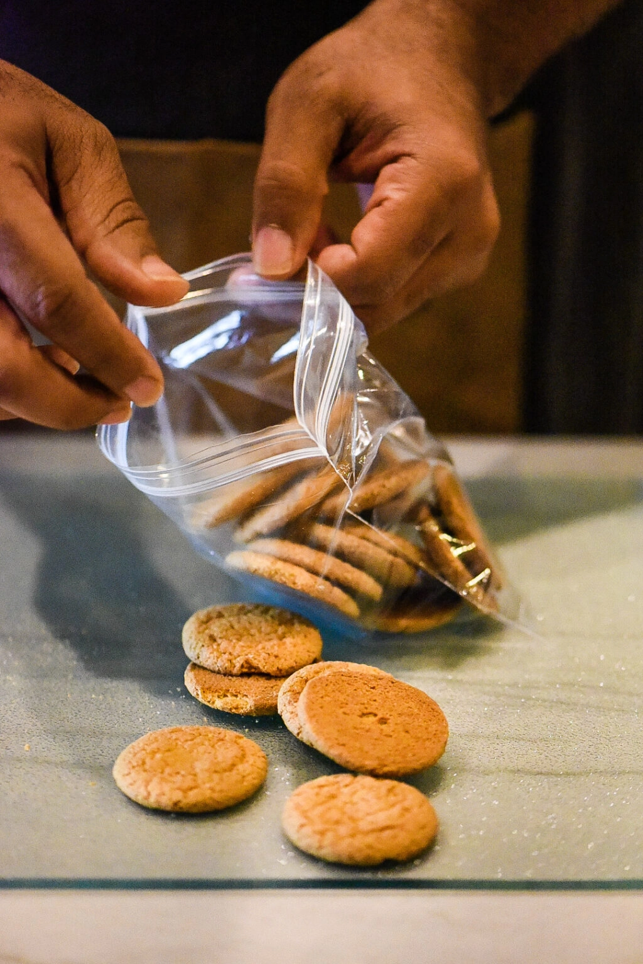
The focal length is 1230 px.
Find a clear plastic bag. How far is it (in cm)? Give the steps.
Pixel: (302, 457)
Edges: (135, 307), (497, 616)
Apparent span = √((497 − 135)² + (616 − 307)²) = 476 px
True span ≈ 18.2 cm
Distance from the camera = focal length × true span / apparent span = 1230 × 18.2 / 476 = 47.0 cm
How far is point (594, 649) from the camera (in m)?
0.478
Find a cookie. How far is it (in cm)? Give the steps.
Pixel: (191, 768)
Edges: (113, 772), (266, 766)
Apparent span = √((266 − 113)² + (772 − 766)²) = 153 px
True span ≈ 4.7 cm
Distance from the camera = focal length × true span / apparent span = 1230 × 4.7 / 153 = 37.8 cm
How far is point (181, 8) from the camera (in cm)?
60.9
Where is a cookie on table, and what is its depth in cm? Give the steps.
Pixel: (358, 819)
Edges: (282, 816), (436, 825)
Apparent span = √((436 − 282)² + (825 − 816)²) = 154 px
True span ≈ 4.5 cm
Distance from the camera = focal length × true span / apparent span = 1230 × 4.5 / 154 = 35.9 cm
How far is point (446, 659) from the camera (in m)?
0.468
